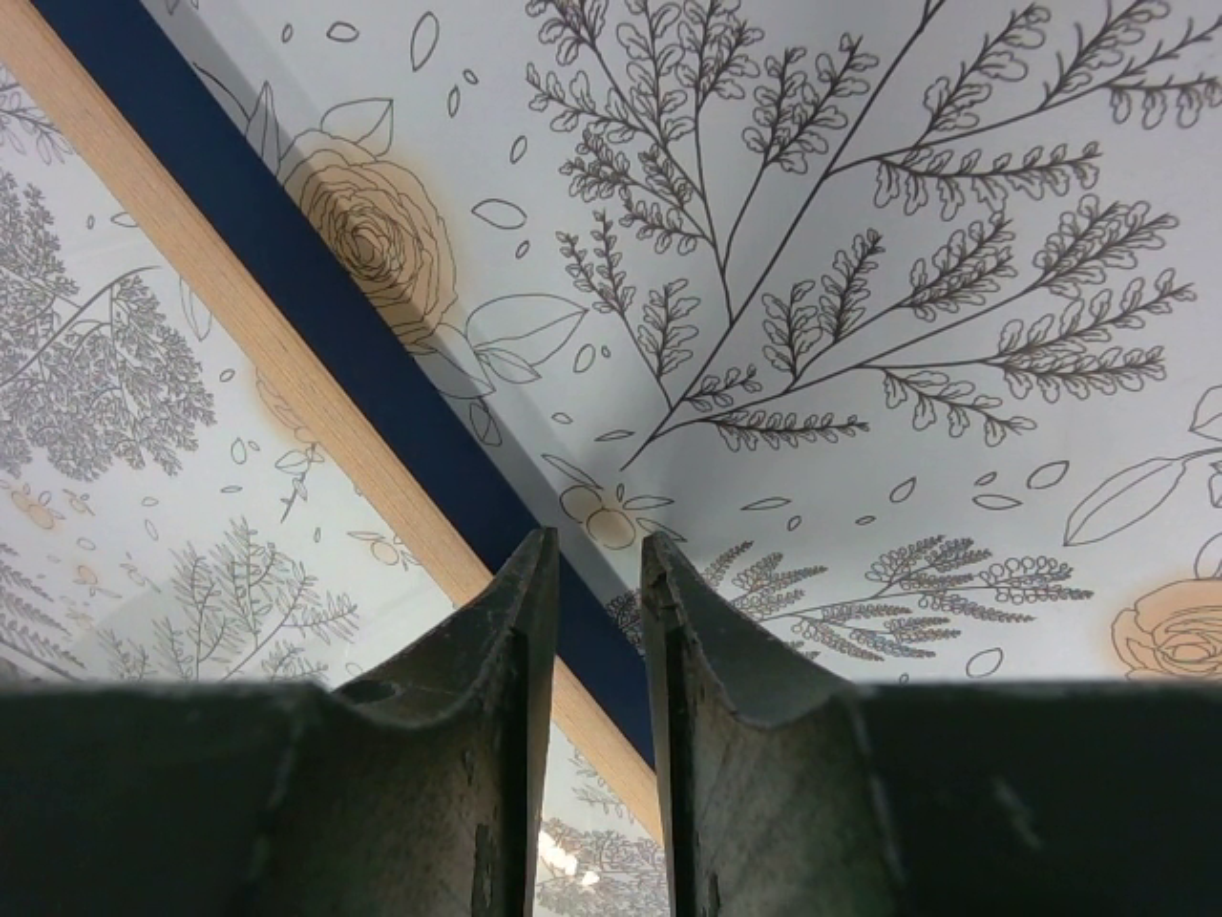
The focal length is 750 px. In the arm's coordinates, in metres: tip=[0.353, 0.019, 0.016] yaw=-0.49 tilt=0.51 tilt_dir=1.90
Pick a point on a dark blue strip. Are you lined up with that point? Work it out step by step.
Dark blue strip: at (111, 37)
Going straight down, the gripper lands at: (608, 531)
Offset right in the image ≈ -0.086 m
Offset up in the image ≈ 0.089 m
Image right, in the arm's axes = (cos(yaw), sin(yaw)) = (cos(-0.49), sin(-0.49)) = (0.882, -0.471)
Image up, in the arm's axes = (-sin(yaw), cos(yaw)) = (0.471, 0.882)
Move = offset right * image right + offset up * image up = -0.086 * (0.882, -0.471) + 0.089 * (0.471, 0.882) = (-0.034, 0.119) m
New position = tip + move = (0.353, 0.019) + (-0.034, 0.119) = (0.319, 0.138) m
Length of the move = sqrt((-0.034)^2 + 0.119^2) = 0.124 m
Lined up (within 0.02 m)? 0.124 >= 0.02, so no
